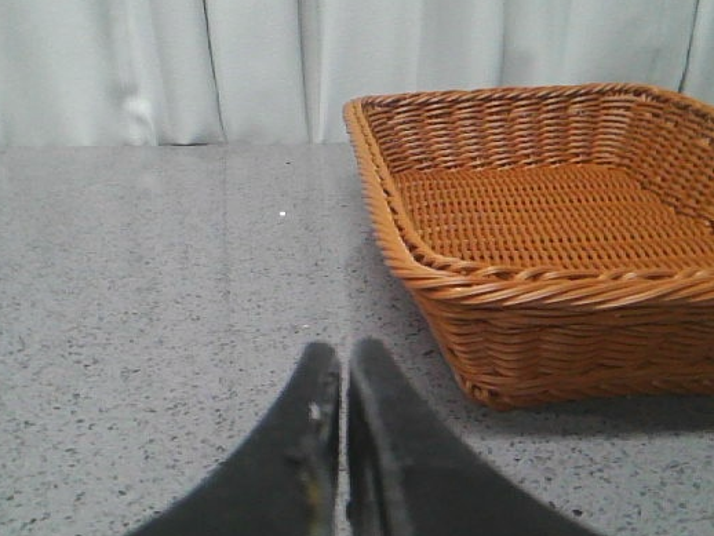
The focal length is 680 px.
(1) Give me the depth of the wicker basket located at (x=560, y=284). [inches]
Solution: About 8.5 inches.
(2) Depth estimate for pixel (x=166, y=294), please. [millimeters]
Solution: About 359 millimeters.
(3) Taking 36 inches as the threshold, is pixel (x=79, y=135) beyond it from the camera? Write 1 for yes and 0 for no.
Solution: 0
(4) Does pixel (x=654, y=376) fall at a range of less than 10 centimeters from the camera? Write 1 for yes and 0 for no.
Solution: 0
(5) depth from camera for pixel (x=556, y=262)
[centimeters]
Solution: About 37.0 centimeters.
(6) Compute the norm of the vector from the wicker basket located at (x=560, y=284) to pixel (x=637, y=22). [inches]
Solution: About 18.3 inches.
